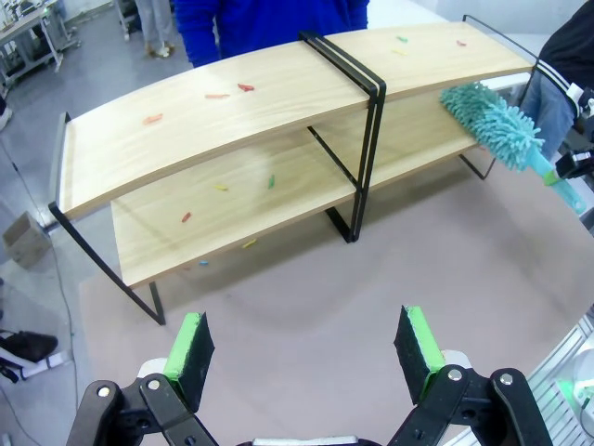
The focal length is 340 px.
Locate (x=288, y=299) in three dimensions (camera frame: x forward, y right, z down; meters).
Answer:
(0.615, -0.016, 0.133)

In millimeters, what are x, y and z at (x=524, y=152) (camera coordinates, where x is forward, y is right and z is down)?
(491, 404, -133)

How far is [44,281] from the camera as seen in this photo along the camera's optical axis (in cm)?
153.1

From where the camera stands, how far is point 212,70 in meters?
0.450

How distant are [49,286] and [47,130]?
4.926 feet

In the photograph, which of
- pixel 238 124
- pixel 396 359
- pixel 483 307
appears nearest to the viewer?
pixel 238 124

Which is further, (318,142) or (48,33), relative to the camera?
(48,33)

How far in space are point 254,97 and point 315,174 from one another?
201mm

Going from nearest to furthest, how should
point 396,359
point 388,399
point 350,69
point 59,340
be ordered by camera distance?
point 350,69, point 388,399, point 396,359, point 59,340

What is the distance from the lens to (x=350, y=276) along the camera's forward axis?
0.636 m

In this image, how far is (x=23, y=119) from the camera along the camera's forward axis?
2.355m

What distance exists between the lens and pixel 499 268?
0.629 metres

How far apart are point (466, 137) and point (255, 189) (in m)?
0.438

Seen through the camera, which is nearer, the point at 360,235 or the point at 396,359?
the point at 396,359

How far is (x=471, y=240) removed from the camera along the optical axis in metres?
0.670

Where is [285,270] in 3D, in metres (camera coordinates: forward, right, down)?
(0.647, -0.022, 0.083)

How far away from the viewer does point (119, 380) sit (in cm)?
52.6

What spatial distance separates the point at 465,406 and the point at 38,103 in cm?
378.3

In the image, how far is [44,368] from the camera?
1229mm

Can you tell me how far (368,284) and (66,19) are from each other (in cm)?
566.9

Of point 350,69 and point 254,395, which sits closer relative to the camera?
point 350,69

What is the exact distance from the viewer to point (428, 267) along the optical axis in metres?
0.641

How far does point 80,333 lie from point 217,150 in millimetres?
1537
